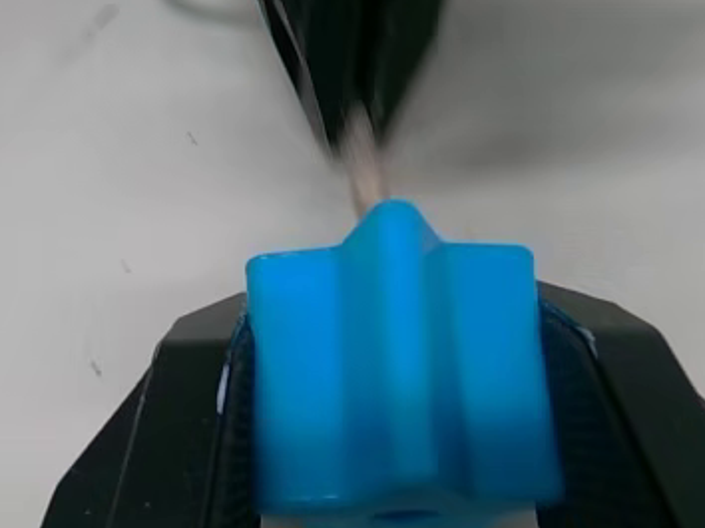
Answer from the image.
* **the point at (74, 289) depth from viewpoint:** 0.107 m
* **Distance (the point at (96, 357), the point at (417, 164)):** 0.054 m
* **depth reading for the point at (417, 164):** 0.118 m
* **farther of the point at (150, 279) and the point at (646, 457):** The point at (150, 279)
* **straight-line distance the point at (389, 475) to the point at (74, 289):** 0.058 m
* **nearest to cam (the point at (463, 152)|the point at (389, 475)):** The point at (389, 475)
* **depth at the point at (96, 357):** 0.103 m
